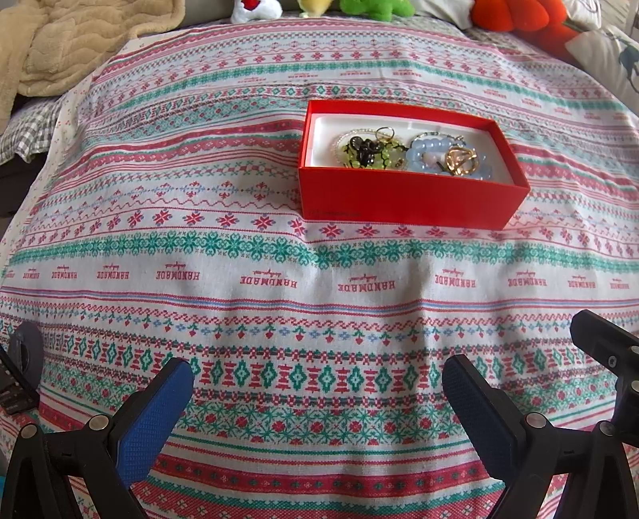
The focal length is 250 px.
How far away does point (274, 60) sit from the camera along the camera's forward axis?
1.159 feet

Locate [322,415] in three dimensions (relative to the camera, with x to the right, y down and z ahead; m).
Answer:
(0.002, 0.090, 0.160)

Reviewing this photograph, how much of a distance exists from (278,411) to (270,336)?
49 millimetres

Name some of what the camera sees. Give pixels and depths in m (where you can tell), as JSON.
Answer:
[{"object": "gold pendant", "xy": [459, 161], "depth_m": 0.209}, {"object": "red box", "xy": [407, 199], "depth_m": 0.204}, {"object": "pale blue bead bracelet", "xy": [425, 153]}]

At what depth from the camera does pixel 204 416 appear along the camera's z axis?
15.8 cm

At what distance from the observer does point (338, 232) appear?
22.8cm

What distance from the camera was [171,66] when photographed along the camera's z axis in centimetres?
36.5

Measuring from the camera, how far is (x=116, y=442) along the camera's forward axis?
5.3 cm

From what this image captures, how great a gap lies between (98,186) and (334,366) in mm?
314

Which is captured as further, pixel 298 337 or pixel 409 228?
pixel 409 228

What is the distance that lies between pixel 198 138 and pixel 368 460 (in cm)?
33.0

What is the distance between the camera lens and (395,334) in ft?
0.62

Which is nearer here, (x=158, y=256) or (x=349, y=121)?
(x=158, y=256)

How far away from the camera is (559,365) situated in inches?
6.29

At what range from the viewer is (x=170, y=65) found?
1.201ft

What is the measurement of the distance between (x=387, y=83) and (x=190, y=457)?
1.425ft

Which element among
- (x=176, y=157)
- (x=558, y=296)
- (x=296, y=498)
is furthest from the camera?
(x=176, y=157)

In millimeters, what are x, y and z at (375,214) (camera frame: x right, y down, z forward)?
(44, -42, 225)
